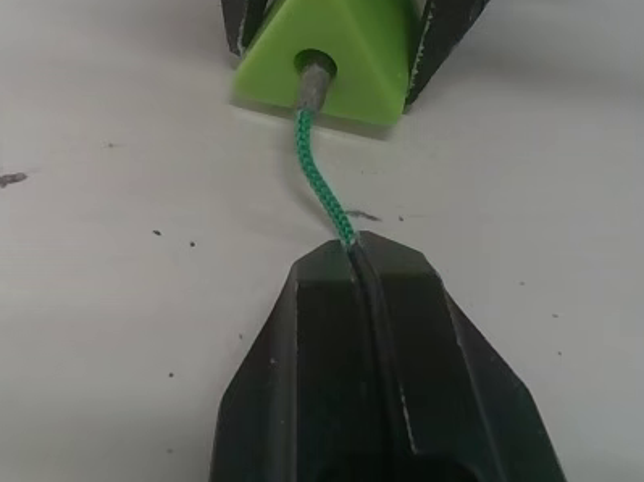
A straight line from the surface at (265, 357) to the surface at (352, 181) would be 4.8cm long.
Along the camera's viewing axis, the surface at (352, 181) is 11.1cm out.
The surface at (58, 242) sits 10.0cm from the camera.
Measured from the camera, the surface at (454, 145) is 11.7cm away.
